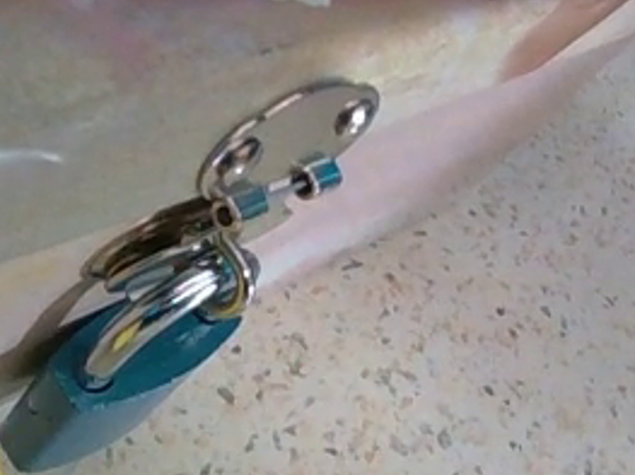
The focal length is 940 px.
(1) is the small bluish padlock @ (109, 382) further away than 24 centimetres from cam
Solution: Nope.
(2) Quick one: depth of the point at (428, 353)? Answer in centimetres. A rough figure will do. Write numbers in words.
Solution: Nineteen centimetres.
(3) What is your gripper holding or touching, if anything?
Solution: No gripper contact is visible
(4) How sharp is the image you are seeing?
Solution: Somewhat blurry and low resolution
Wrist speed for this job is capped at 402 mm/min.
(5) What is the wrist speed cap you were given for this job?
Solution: 402 mm/min
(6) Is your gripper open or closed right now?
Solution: Can't tell; gripper not clearly visible
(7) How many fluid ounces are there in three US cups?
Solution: Three US cups is 24 US fluid ounces.
